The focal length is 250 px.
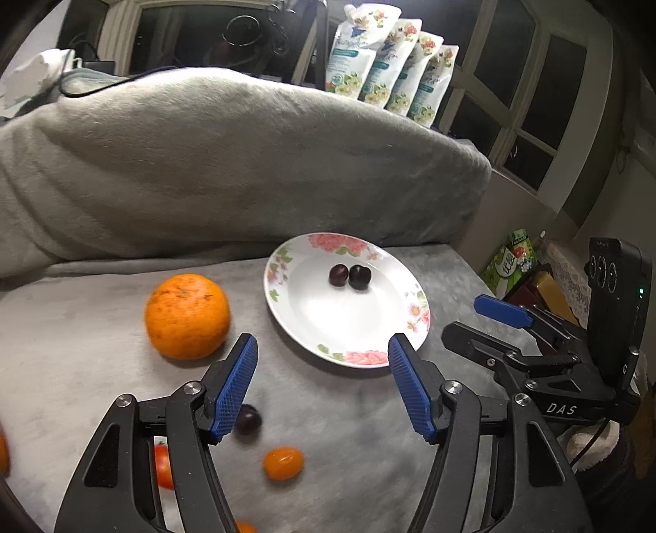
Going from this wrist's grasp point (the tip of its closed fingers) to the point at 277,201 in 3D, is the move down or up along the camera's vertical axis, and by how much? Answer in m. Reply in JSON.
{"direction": "up", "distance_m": 0.107}

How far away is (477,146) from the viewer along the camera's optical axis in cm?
136.2

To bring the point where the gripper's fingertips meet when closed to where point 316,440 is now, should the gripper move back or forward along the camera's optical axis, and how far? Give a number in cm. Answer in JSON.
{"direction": "forward", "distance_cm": 3.2}

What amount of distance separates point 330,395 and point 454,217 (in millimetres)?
374

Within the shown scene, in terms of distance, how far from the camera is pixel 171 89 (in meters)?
0.14

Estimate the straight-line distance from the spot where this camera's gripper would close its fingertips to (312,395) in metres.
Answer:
0.09

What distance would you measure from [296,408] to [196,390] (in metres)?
0.13

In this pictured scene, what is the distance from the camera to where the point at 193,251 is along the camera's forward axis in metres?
0.26

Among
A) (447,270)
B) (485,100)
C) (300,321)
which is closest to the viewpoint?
(300,321)

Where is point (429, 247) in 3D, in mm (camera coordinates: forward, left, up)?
(426, -192, 44)

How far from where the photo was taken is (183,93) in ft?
0.47

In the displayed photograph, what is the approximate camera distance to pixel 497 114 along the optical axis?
1.15 meters

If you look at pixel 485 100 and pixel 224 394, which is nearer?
pixel 224 394

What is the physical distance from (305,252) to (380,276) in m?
0.10

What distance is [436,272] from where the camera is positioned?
0.37 meters

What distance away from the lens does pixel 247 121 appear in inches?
6.96

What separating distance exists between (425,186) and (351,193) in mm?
130

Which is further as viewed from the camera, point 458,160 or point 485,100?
point 485,100

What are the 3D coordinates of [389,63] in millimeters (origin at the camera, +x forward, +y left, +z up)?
(335, -123, 386)

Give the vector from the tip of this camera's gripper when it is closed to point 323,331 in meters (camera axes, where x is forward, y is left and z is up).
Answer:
(0.104, -0.001, -0.022)

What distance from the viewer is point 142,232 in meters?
0.20

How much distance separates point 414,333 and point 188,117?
0.933 ft

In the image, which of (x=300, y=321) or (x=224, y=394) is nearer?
(x=224, y=394)

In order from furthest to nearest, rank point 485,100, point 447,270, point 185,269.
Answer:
point 485,100
point 447,270
point 185,269

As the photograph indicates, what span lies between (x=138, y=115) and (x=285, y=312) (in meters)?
0.21

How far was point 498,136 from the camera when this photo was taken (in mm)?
1349

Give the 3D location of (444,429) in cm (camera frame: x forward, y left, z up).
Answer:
(6.0, -3.8, -4.9)
